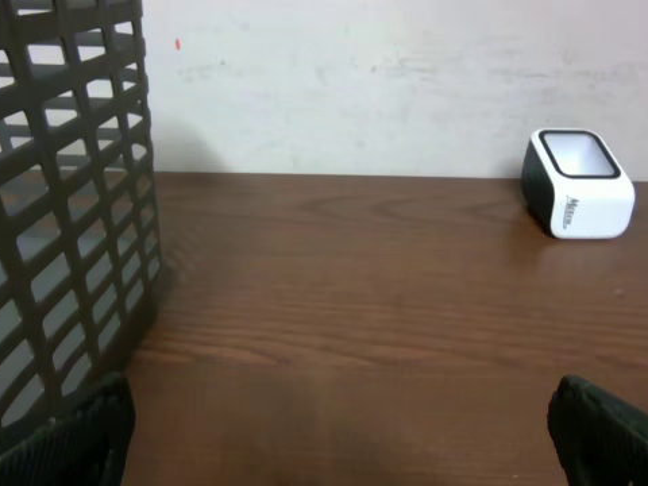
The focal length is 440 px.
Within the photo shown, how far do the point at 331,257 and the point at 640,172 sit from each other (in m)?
0.468

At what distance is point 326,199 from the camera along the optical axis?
551 millimetres

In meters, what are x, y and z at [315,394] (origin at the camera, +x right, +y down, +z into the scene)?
(-0.006, 0.103, 0.297)

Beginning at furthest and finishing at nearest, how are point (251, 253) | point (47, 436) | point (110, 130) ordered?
1. point (251, 253)
2. point (110, 130)
3. point (47, 436)

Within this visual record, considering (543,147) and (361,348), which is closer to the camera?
(361,348)

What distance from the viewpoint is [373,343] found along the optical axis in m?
0.337

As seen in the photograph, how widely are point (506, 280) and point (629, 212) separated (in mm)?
162

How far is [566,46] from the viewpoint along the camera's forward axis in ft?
1.660

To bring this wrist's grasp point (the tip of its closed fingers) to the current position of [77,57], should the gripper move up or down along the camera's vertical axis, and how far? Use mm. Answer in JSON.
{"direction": "up", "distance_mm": 125}

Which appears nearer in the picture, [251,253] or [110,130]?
[110,130]

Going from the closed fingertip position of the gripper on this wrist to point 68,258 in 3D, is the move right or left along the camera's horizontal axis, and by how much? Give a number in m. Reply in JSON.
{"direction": "left", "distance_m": 0.130}

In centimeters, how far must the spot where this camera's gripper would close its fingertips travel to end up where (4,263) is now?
15.9

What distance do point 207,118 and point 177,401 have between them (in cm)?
39.9

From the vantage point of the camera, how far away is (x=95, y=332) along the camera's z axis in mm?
261

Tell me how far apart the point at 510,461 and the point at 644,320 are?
0.648ft

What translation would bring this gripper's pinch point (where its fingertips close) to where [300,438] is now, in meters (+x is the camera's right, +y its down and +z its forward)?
(-0.017, 0.086, 0.174)

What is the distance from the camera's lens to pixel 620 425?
0.070 m

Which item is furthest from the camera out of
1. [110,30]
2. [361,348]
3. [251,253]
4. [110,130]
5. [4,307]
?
[251,253]

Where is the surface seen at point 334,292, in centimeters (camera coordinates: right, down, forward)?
(0.9, 4.4, 39.2)

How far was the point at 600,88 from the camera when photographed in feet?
1.737

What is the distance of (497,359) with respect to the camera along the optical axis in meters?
0.320

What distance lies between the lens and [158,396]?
29.8 cm

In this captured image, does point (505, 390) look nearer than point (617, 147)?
Yes

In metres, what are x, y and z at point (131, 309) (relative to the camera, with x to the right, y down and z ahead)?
(-0.134, 0.047, 0.309)

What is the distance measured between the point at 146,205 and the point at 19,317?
0.134 m

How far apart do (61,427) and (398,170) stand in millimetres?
563

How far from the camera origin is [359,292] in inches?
15.43
